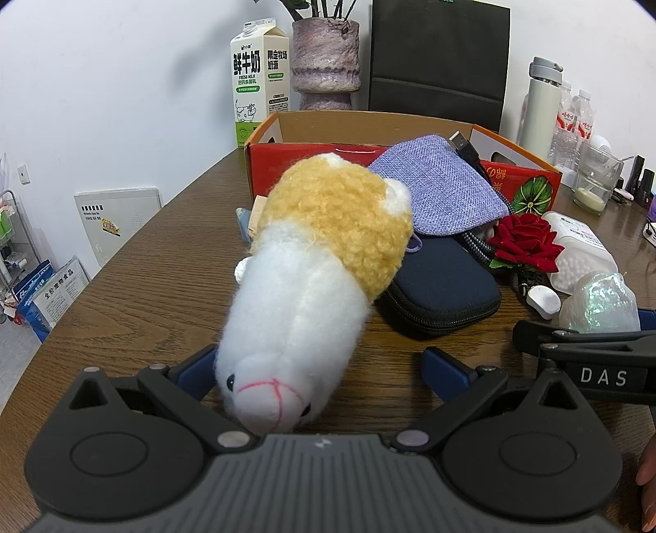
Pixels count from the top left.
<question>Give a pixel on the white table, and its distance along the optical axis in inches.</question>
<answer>White table not visible</answer>
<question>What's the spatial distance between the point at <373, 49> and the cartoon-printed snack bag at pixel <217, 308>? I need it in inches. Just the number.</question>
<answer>Not in the image</answer>
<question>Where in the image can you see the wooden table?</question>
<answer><144, 279></answer>
